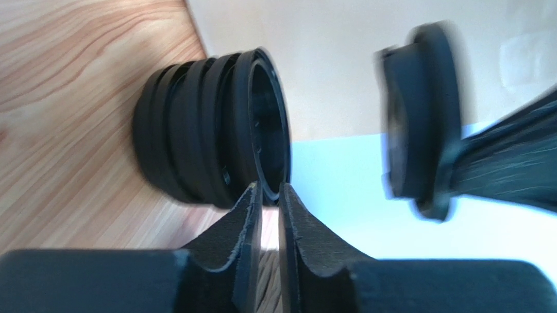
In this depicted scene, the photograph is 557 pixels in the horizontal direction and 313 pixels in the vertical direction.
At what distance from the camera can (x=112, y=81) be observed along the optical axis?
0.179m

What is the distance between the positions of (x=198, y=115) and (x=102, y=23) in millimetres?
80

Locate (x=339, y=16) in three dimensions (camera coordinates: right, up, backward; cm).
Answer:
(4.4, 10.2, -24.0)

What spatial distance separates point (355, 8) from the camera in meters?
0.235

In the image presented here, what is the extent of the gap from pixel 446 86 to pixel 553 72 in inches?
7.32

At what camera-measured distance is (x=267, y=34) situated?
0.852 feet

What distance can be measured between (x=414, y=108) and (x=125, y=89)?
0.505 ft

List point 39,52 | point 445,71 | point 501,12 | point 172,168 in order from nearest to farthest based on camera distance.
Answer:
point 445,71
point 39,52
point 172,168
point 501,12

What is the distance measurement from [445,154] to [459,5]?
15.9 centimetres

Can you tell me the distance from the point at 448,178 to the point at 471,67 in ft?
0.541

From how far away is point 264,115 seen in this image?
20.9 cm

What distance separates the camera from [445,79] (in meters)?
0.116

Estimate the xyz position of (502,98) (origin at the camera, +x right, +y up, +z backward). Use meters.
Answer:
(0.170, 0.044, -0.255)

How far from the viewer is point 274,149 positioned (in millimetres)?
213

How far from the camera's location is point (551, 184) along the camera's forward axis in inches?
4.68

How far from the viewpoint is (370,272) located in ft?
0.107

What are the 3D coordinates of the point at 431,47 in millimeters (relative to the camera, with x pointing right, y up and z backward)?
(57, 41, -125)

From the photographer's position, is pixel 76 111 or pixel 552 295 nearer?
pixel 552 295

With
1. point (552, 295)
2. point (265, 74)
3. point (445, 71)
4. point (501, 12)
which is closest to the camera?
point (552, 295)

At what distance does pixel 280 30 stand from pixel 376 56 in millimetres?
76

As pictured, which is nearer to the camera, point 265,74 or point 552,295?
point 552,295

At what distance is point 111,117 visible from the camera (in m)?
0.177

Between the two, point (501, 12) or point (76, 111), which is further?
point (501, 12)
